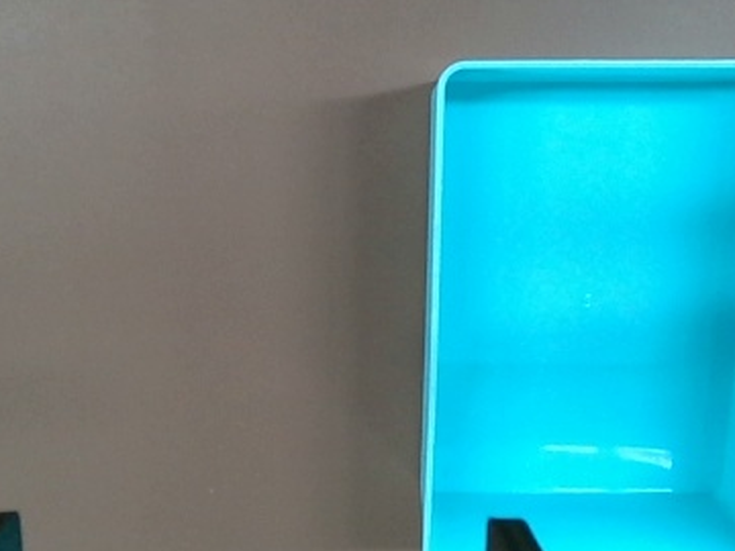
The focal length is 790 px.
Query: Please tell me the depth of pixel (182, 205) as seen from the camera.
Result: That's 0.534 meters.
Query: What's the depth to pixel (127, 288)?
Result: 0.546 meters, roughly.
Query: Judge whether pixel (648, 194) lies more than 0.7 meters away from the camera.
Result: no
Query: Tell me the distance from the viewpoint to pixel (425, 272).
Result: 0.553 meters, roughly.
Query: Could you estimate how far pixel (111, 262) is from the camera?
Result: Close to 0.541 meters.
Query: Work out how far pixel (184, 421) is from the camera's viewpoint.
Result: It's roughly 0.572 meters from the lens.
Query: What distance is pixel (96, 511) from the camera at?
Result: 0.586 meters or so.
